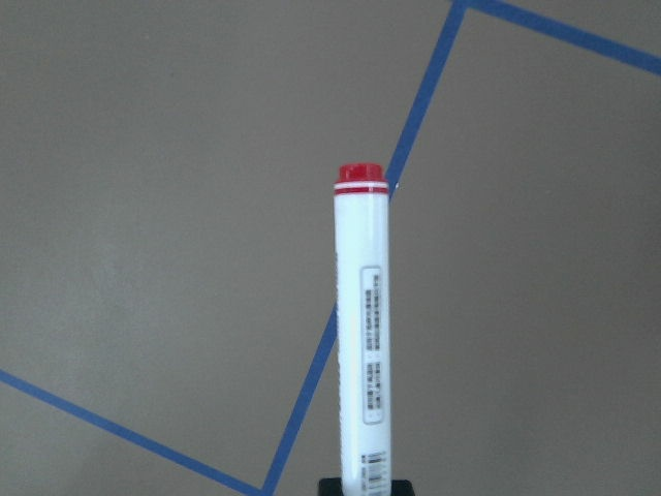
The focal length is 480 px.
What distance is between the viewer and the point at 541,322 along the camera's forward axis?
13.06 inches

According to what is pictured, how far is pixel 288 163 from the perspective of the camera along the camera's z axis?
343 millimetres

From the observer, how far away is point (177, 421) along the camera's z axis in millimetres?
389

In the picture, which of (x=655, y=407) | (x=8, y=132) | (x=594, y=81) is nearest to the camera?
(x=594, y=81)

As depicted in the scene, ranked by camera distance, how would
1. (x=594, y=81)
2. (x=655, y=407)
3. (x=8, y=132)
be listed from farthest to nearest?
1. (x=8, y=132)
2. (x=655, y=407)
3. (x=594, y=81)

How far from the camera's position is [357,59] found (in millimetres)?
325

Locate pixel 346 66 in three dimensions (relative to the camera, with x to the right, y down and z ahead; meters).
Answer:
(0.011, -0.125, 0.327)

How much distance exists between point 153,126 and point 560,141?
28.5 cm

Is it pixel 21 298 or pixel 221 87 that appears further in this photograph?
pixel 21 298

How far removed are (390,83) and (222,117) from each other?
122 mm

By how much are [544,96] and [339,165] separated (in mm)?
142

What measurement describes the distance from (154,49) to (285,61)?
0.322 feet

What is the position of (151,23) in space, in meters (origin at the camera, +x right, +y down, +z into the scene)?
(-0.129, -0.163, 0.344)

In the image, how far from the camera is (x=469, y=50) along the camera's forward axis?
31.3 cm

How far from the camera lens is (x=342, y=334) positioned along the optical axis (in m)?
0.127

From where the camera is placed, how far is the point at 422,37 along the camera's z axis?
0.317 m

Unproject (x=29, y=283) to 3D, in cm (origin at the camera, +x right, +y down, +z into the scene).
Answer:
(-24.7, 2.8, 39.2)

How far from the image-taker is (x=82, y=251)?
14.96 inches

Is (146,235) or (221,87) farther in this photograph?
(146,235)

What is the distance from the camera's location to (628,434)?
0.333m

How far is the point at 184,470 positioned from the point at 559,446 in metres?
0.292

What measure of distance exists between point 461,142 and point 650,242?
0.139 m

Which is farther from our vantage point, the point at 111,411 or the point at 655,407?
the point at 111,411
